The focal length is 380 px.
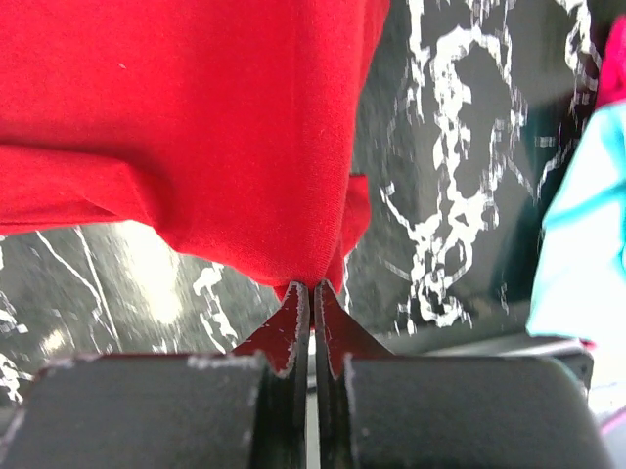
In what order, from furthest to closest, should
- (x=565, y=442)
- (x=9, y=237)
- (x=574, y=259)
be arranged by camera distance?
(x=574, y=259) > (x=9, y=237) > (x=565, y=442)

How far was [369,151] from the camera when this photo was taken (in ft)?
0.849

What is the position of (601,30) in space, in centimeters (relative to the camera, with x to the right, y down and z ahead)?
(18.9, -13.8, 25.2)

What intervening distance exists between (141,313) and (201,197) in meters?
0.112

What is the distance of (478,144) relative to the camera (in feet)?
0.877

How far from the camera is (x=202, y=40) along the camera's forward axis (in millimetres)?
206

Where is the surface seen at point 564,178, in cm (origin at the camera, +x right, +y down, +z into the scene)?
(17.8, -4.3, 27.2)

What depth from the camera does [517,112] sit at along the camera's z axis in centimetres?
26.3

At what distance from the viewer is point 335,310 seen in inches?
4.28

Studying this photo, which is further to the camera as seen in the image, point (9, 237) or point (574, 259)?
point (574, 259)

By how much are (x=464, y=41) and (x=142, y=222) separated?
0.231 metres

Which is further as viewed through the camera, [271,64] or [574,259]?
[574,259]

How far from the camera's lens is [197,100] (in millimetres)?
215

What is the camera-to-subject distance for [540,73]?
256mm

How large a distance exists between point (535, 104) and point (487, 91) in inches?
1.49

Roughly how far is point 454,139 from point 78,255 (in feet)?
0.877

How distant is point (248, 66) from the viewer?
20.8 cm
